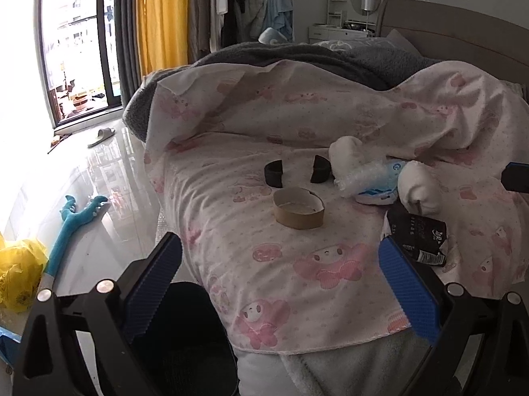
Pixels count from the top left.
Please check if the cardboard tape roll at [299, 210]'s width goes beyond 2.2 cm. Yes
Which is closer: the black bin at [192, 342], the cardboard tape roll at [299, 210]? cardboard tape roll
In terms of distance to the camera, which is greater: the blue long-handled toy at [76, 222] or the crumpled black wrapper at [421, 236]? blue long-handled toy
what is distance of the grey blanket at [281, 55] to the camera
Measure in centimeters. 47.7
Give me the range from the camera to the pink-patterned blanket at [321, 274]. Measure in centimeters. 20.4
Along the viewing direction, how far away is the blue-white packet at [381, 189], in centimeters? 27.6
